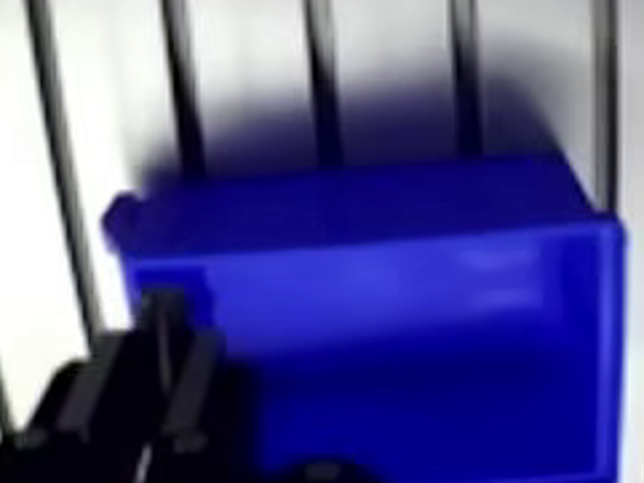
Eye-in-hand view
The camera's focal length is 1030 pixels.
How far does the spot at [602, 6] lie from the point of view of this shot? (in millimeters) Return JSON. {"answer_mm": 348}
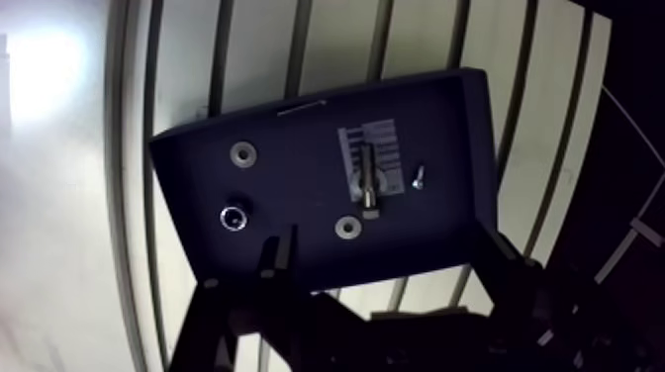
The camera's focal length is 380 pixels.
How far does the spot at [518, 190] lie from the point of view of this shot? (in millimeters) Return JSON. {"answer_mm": 251}
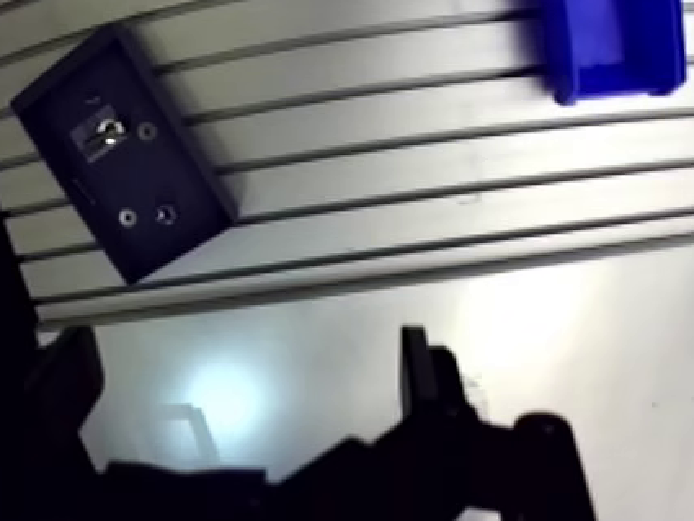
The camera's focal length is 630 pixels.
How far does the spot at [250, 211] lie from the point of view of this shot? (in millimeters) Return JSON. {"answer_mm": 563}
